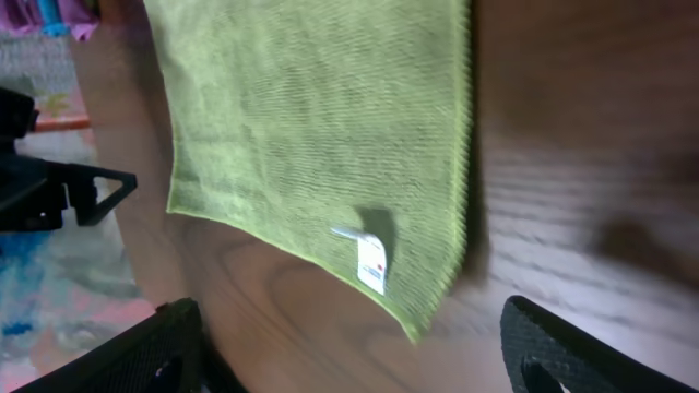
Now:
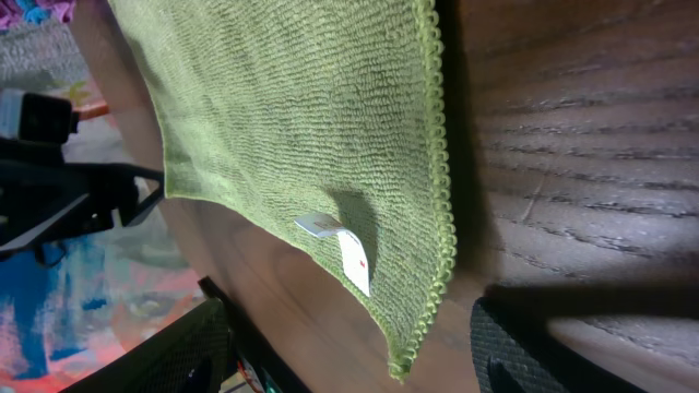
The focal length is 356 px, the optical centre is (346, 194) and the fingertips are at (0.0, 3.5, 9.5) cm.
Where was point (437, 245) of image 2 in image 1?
[450, 246]
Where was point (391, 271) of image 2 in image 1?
[406, 271]
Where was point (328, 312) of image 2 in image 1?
[321, 326]
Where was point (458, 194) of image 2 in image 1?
[468, 216]
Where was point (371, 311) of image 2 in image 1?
[385, 305]
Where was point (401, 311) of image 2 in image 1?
[414, 299]
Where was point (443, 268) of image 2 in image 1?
[455, 261]
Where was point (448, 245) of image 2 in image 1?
[460, 245]
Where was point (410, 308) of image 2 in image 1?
[423, 295]
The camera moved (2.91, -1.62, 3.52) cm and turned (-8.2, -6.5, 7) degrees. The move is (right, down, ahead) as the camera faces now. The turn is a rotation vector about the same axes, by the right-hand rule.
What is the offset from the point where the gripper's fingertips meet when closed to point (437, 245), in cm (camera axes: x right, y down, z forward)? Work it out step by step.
Same point in image 1: (450, 246)
Lens distortion: small
With the camera's turn undone = (450, 246) rotated by (8.2, 6.5, -7) degrees = (497, 180)
Shift in y = 180 - 245 = -65 px
Pixels from centre = 180 - 194 = -14 px
Depth = (focal length * move down - pixels from centre * move ahead) / shift = (356 * (-1.62) - (-14) * 3.52) / (-65) = (-576.72 - (-49.28)) / (-65) = -527.44 / (-65) = 8.1 cm
Right of the camera = (x - centre x) * depth / focal length = (437 - 346) * 8.1 / 356 = 2.1 cm
Down from the camera = (y - centre y) * depth / focal length = (245 - 194) * 8.1 / 356 = 1.2 cm
Offset = (right, down, depth) - fingertips = (2.1, 1.2, 8.1) - (0.0, 3.5, 9.5) = (2.1, -2.3, -1.4) cm
Would the fingertips close on that exact spot? no
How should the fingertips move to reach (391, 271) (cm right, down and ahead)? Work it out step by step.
Same point in image 1: (406, 271)
Lens distortion: small
With the camera's turn undone = (406, 271) rotated by (8.2, 6.5, -7) degrees = (453, 210)
Shift in x = 453 - 391 = 62 px
Pixels from centre = 453 - 346 = 107 px
Depth = (focal length * move right - pixels from centre * move ahead) / shift = (356 * 2.91 - 107 * 3.52) / 62 = (1035.96 - 376.64) / 62 = 659.32 / 62 = 10.6 cm
Right of the camera = (x - centre x) * depth / focal length = (391 - 346) * 10.6 / 356 = 1.3 cm
Down from the camera = (y - centre y) * depth / focal length = (271 - 194) * 10.6 / 356 = 2.3 cm
Offset = (right, down, depth) - fingertips = (1.3, 2.3, 10.6) - (0.0, 3.5, 9.5) = (1.3, -1.2, 1.1) cm
Would the fingertips close on that exact spot? no
